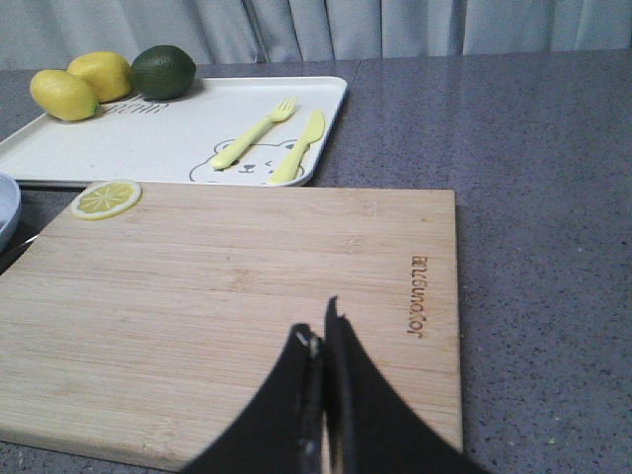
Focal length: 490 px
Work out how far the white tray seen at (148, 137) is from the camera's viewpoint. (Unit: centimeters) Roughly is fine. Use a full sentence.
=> The camera sees the white tray seen at (148, 137) at a depth of 56 centimeters.
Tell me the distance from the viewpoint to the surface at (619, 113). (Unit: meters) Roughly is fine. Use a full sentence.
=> The camera sees the surface at (619, 113) at a depth of 0.50 meters.
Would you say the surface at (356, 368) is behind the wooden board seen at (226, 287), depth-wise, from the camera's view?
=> No.
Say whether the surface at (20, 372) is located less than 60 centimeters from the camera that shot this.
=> Yes.
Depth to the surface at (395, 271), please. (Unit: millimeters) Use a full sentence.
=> The surface at (395, 271) appears at a camera distance of 320 millimeters.
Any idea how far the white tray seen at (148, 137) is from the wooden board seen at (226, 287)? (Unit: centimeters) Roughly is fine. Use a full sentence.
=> The wooden board seen at (226, 287) lies at a distance from the white tray seen at (148, 137) of about 30 centimeters.
